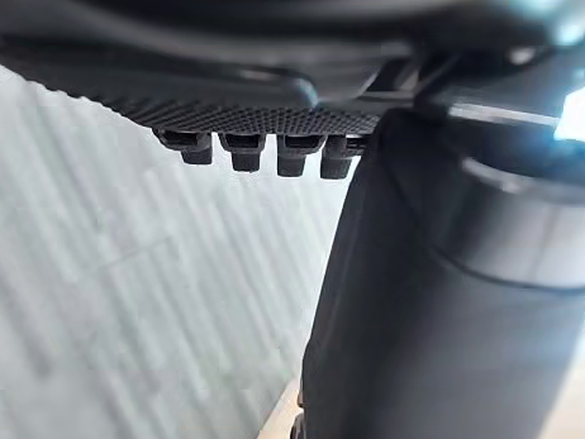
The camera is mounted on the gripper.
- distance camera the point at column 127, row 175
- 94.7 cm.
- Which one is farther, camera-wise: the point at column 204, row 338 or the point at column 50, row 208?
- The point at column 204, row 338.
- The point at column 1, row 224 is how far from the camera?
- 67.1 cm.
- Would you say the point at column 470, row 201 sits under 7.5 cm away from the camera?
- Yep.
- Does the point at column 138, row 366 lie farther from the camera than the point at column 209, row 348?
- Nope.
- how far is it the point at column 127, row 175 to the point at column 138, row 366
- 46.1 cm.
